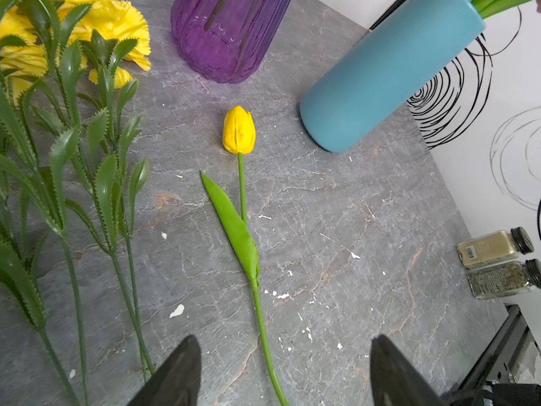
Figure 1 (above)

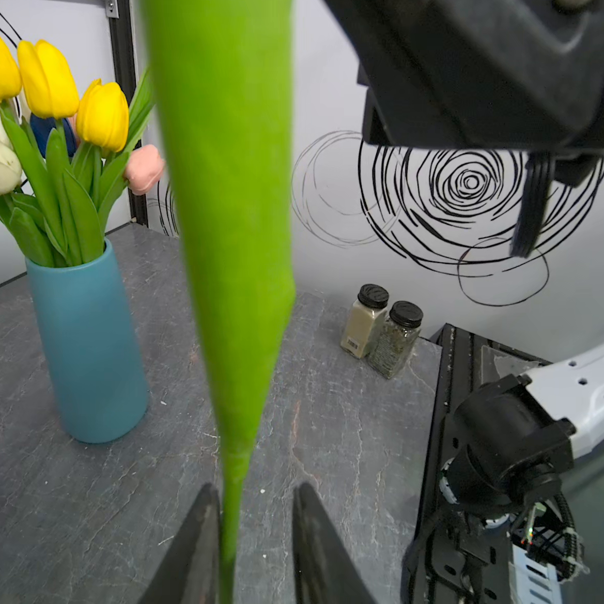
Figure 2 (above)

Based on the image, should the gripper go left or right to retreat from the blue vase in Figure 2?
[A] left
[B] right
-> [B] right
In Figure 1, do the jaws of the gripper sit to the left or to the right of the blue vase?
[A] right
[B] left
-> [B] left
